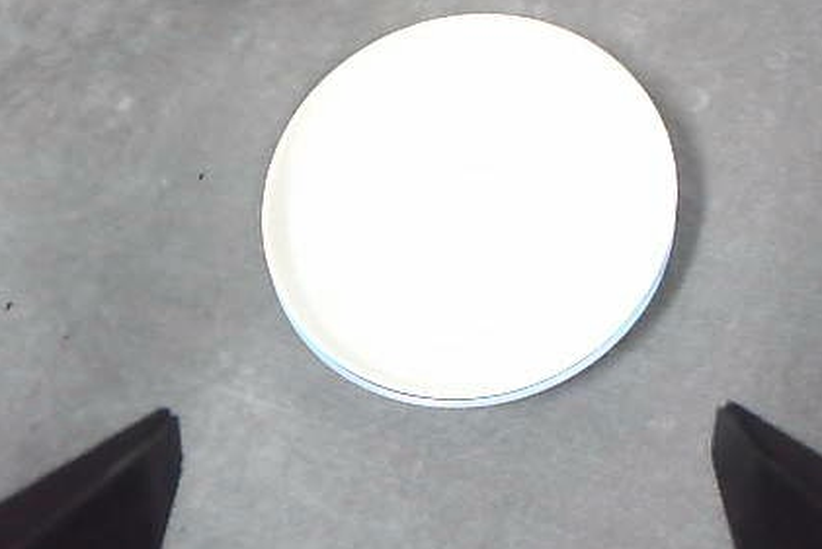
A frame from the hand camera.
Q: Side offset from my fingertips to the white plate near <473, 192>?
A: Right: 14 millimetres.
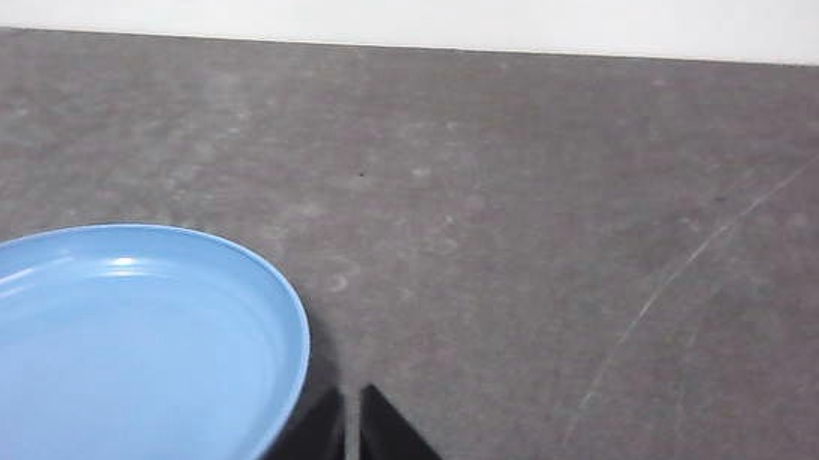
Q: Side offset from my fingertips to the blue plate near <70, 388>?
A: Left: 120 millimetres.
